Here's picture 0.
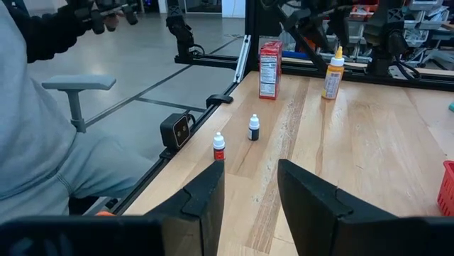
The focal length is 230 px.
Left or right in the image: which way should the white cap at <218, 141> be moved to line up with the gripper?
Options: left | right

right

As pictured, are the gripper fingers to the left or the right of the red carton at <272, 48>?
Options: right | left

left

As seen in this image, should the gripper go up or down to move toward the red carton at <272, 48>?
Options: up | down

up

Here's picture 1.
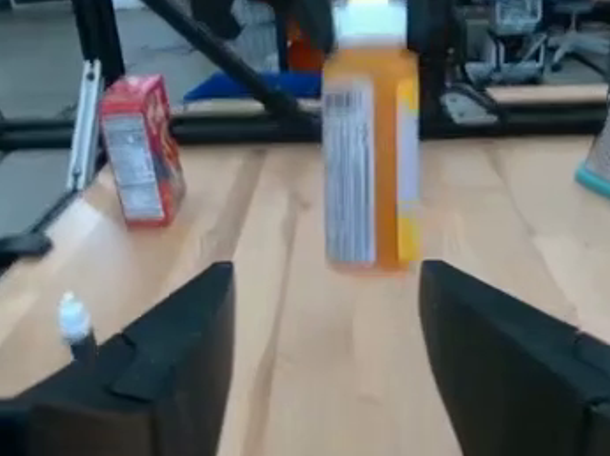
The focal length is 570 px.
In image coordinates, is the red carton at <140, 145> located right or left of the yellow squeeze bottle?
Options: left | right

left

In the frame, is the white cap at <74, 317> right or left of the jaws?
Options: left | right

left

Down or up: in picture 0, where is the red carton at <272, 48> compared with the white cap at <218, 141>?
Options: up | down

up

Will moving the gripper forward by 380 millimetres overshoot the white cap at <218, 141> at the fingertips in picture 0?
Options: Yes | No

Yes

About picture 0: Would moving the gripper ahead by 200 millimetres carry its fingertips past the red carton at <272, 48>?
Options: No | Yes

No

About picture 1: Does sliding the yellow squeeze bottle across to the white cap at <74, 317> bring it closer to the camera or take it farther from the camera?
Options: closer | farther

farther

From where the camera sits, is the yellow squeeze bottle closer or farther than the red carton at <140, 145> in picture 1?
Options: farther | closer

closer

